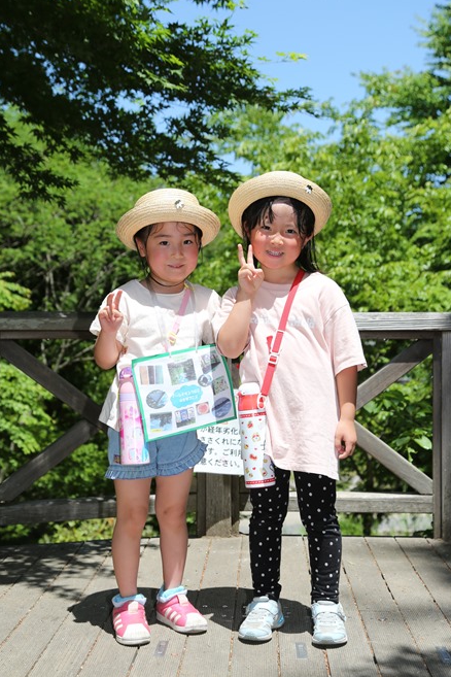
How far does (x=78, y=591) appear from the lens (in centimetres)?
340

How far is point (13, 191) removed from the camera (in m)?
15.2

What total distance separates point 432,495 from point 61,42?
309 cm

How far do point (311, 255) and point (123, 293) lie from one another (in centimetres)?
71

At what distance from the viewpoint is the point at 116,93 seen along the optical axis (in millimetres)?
4906

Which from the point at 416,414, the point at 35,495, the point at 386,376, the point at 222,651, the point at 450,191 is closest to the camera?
the point at 222,651

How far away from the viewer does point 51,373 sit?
4.10 m

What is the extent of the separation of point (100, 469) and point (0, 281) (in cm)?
383

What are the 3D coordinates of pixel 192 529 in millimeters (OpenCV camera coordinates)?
(-398, 2265, 9755)

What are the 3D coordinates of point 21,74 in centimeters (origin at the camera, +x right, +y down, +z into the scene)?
(-117, -151, 466)

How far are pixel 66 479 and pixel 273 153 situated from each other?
6.92 metres

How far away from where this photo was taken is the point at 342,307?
286cm

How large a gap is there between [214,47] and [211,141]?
2.12 ft

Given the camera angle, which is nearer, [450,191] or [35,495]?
[450,191]

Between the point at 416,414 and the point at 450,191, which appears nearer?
the point at 416,414

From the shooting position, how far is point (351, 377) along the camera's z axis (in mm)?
2853

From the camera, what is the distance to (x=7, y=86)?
474cm

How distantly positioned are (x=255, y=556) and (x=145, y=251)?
46.6 inches

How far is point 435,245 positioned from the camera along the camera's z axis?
478 inches

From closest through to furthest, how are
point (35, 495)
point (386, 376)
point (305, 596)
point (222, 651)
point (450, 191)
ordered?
point (222, 651), point (305, 596), point (386, 376), point (450, 191), point (35, 495)

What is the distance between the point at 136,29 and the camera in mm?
4607

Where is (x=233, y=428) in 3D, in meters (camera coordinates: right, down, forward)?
(0.04, 0.44, 3.98)

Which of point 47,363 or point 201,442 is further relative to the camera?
point 47,363
